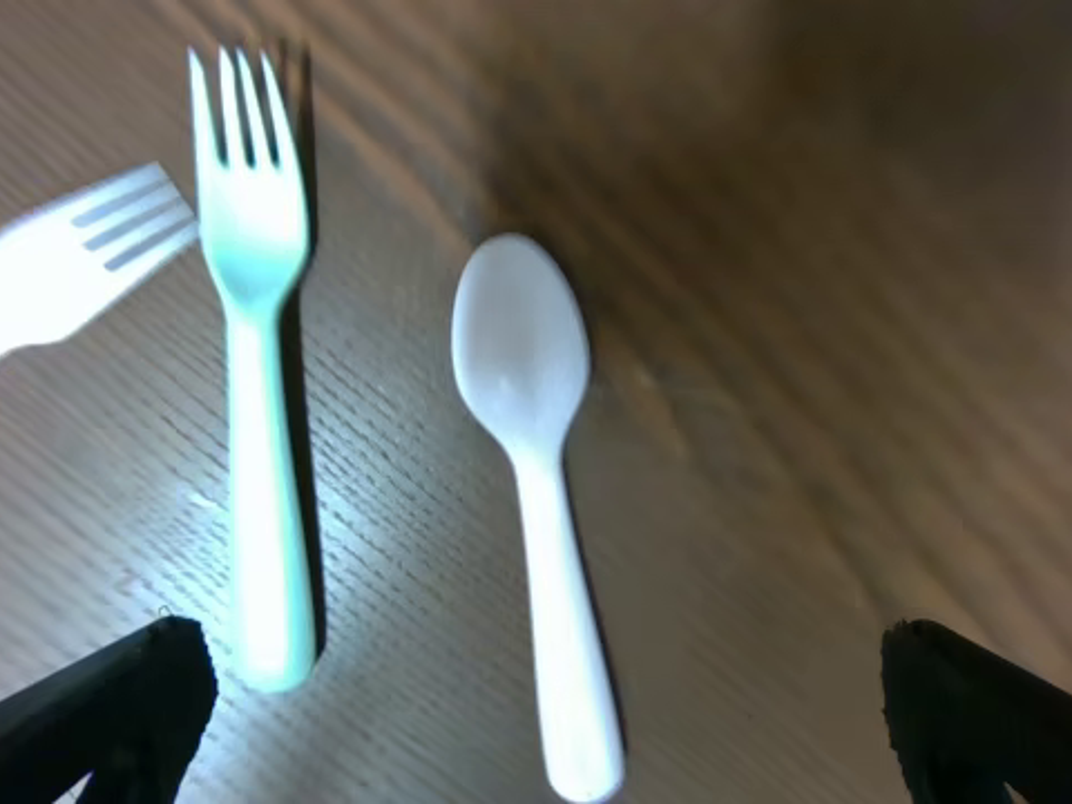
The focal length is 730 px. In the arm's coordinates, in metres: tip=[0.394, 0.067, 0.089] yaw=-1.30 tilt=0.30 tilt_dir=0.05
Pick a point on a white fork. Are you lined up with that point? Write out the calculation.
White fork: pixel (65, 260)
Spot straight below the gripper: (511, 468)
Error right in the image ≈ -0.109 m
Error up in the image ≈ 0.053 m
Image right, in the arm's axes = (cos(yaw), sin(yaw)) = (cos(-1.30), sin(-1.30)) = (0.267, -0.964)
Image up, in the arm's axes = (-sin(yaw), cos(yaw)) = (0.964, 0.267)
Move = error right × image right + error up × image up = -0.109 × (0.267, -0.964) + 0.053 × (0.964, 0.267) = (0.022, 0.119) m
Target = tip + move = (0.394, 0.067) + (0.022, 0.119) = (0.416, 0.186) m
Length of the move = √(0.022² + 0.119²) = 0.121 m
Lined up (within 0.02 m)? 0.121 ≥ 0.02, so no
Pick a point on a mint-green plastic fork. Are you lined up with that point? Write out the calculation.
Mint-green plastic fork: pixel (253, 213)
Spot straight below the gripper: (511, 468)
Error right in the image ≈ -0.063 m
Error up in the image ≈ 0.065 m
Image right, in the arm's axes = (cos(yaw), sin(yaw)) = (cos(-1.30), sin(-1.30)) = (0.267, -0.964)
Image up, in the arm's axes = (-sin(yaw), cos(yaw)) = (0.964, 0.267)
Move = error right × image right + error up × image up = -0.063 × (0.267, -0.964) + 0.065 × (0.964, 0.267) = (0.046, 0.078) m
Target = tip + move = (0.394, 0.067) + (0.046, 0.078) = (0.440, 0.145) m
Length of the move = √(0.046² + 0.078²) = 0.091 m
Lined up (within 0.02 m)? 0.091 ≥ 0.02, so no
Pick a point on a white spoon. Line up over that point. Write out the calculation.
White spoon: pixel (521, 342)
Spot straight below the gripper: (511, 468)
Error right in the image ≈ 0.002 m
Error up in the image ≈ 0.034 m
Image right, in the arm's axes = (cos(yaw), sin(yaw)) = (cos(-1.30), sin(-1.30)) = (0.267, -0.964)
Image up, in the arm's axes = (-sin(yaw), cos(yaw)) = (0.964, 0.267)
Move = error right × image right + error up × image up = 0.002 × (0.267, -0.964) + 0.034 × (0.964, 0.267) = (0.033, 0.007) m
Target = tip + move = (0.394, 0.067) + (0.033, 0.007) = (0.427, 0.074) m
Length of the move = √(0.033² + 0.007²) = 0.034 m
Lined up before the move (within 0.02 m)? 0.034 ≥ 0.02, so no
